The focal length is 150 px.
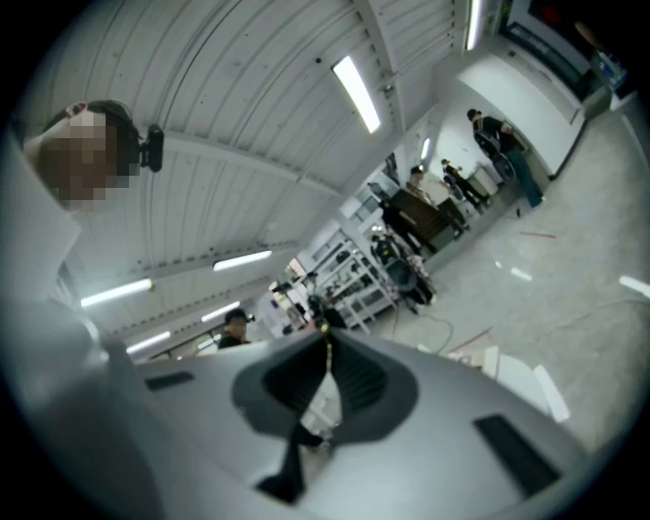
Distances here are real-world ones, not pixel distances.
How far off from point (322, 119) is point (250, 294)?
4.868 m

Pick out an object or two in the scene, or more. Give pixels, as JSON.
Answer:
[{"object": "spoon", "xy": [324, 406]}]

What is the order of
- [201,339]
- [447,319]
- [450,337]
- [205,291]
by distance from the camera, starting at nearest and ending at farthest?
[450,337], [447,319], [205,291], [201,339]

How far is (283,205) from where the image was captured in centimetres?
279.3

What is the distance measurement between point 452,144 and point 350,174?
2.899m

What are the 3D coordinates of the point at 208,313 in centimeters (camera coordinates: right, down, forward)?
(-338.6, 161.6, 350.1)

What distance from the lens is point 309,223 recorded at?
13.762 ft

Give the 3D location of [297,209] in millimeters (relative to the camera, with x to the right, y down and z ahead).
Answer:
(-694, -1014, 3210)

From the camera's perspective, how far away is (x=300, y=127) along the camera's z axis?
158.4cm

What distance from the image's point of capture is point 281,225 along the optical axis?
10.917 feet

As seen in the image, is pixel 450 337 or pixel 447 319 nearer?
pixel 450 337

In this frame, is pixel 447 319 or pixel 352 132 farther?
pixel 352 132

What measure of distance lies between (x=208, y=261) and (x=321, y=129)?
284.8cm

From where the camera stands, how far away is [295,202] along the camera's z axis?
9.656 feet

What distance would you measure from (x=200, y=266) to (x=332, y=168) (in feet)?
9.948

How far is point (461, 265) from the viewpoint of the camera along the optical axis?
7.223ft

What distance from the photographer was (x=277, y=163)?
1.817 m

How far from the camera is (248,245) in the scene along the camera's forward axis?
3.048m
